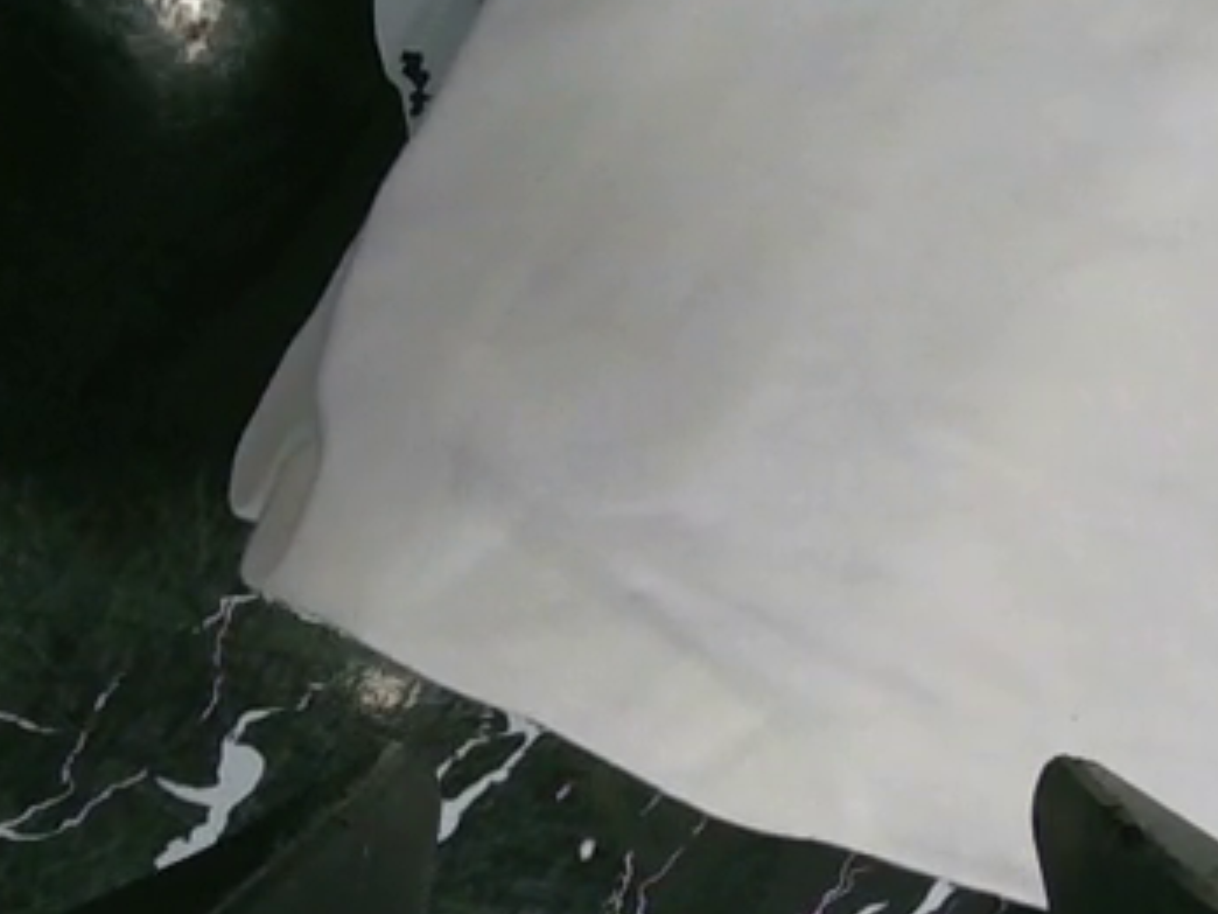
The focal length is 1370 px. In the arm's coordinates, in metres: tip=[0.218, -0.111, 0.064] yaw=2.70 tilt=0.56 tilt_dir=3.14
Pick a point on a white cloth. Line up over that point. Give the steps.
White cloth: at (1020, 260)
Where the gripper would land: (546, 546)
Error right in the image: about 0.079 m
Error up in the image: about 0.025 m
Image right, in the arm's axes = (cos(yaw), sin(yaw)) = (cos(2.70), sin(2.70)) = (-0.904, 0.427)
Image up, in the arm's axes = (-sin(yaw), cos(yaw)) = (-0.427, -0.904)
Move = error right * image right + error up * image up = 0.079 * (-0.904, 0.427) + 0.025 * (-0.427, -0.904) = (-0.082, 0.011) m
New position = tip + move = (0.218, -0.111) + (-0.082, 0.011) = (0.136, -0.100) m
Length of the move = sqrt((-0.082)^2 + 0.011^2) = 0.083 m
Lined up before the move (within 0.02 m)? 0.083 >= 0.02, so no
